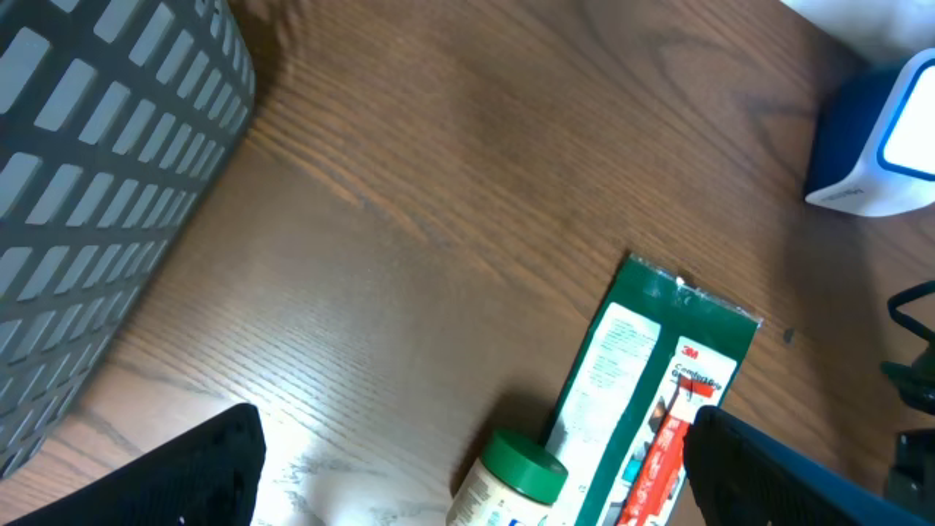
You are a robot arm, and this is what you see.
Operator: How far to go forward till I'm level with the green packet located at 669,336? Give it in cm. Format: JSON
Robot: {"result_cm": 27.1}
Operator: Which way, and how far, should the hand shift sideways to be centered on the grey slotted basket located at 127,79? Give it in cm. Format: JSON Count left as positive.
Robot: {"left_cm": 13.6}
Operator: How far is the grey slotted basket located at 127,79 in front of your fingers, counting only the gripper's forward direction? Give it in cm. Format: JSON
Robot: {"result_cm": 13.0}
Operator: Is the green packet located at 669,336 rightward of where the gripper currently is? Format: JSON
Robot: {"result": true}
